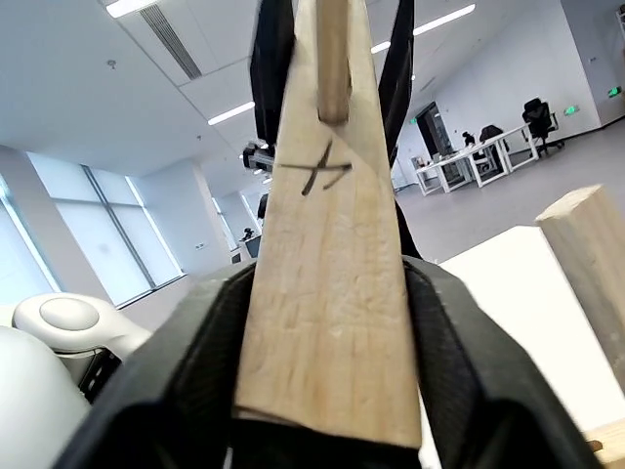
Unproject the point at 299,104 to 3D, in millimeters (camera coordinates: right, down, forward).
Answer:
(-9, -54, 110)

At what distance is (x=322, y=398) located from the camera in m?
0.068

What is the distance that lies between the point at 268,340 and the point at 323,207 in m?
0.042

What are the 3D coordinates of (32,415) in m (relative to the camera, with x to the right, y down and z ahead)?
(-0.153, 0.088, 0.154)

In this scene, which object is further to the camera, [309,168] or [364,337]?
[309,168]

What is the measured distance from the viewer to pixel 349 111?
10.7 centimetres

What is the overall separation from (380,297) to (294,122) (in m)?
0.069

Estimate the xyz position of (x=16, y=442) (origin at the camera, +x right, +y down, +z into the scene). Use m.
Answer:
(-0.151, 0.095, 0.141)

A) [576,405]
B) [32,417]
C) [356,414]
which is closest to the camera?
[356,414]

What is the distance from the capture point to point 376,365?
0.070 metres

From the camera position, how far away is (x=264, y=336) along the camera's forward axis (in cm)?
7.4

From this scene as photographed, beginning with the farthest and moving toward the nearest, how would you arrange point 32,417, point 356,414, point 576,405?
1. point 576,405
2. point 32,417
3. point 356,414

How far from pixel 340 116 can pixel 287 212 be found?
4.1cm

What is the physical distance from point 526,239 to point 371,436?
81.8 cm

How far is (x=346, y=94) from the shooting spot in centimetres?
10.1

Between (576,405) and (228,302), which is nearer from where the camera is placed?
(228,302)

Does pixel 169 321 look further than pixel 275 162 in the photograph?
No

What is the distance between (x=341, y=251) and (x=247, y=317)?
0.102 feet

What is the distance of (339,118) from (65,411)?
217 millimetres

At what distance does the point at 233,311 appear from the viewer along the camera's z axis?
2.91 inches

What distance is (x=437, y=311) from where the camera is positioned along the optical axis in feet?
0.226

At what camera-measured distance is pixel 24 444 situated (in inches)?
5.62

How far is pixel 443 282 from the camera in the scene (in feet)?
0.245
